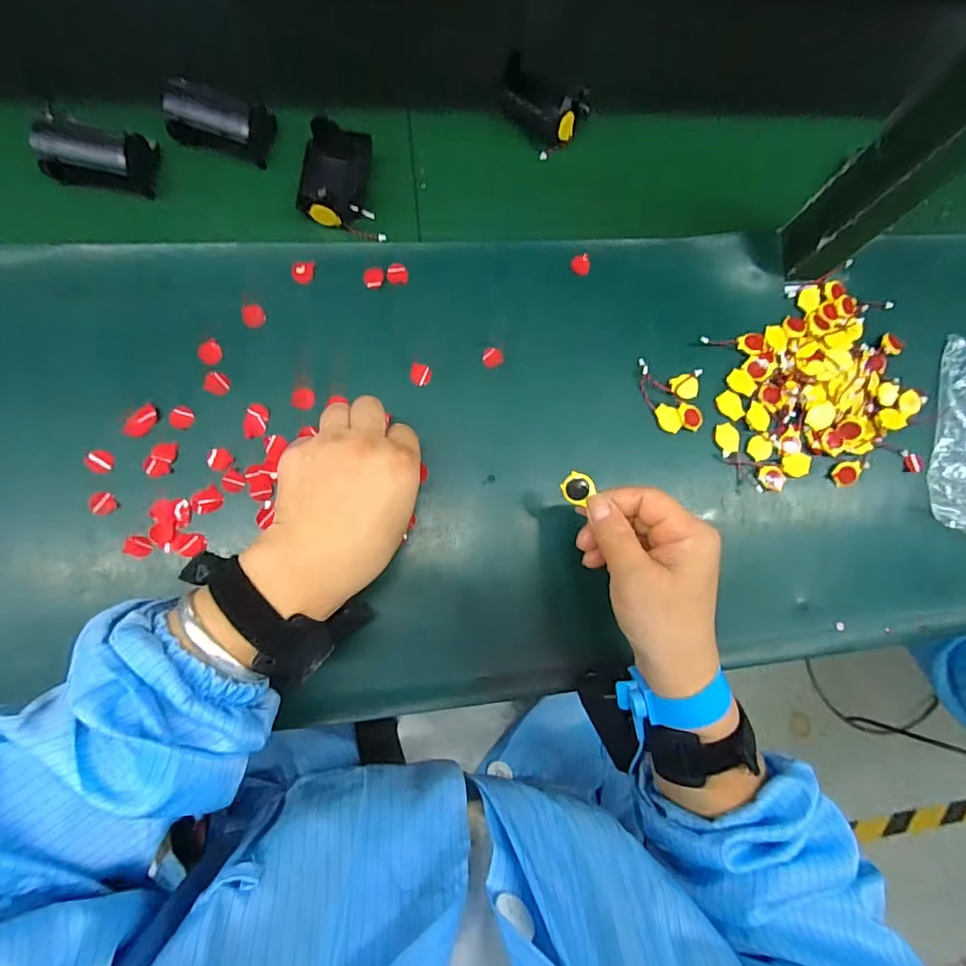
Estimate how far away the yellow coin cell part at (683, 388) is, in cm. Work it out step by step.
Edge pixels: (668, 383), (699, 383)
Actual size ~ 2.6 cm
Apparent size = 699 - 668 = 31 px
Focal length ~ 500 px
Distance = focal length * actual size / apparent size = 500 * 2.6 / 31 = 41.9 cm
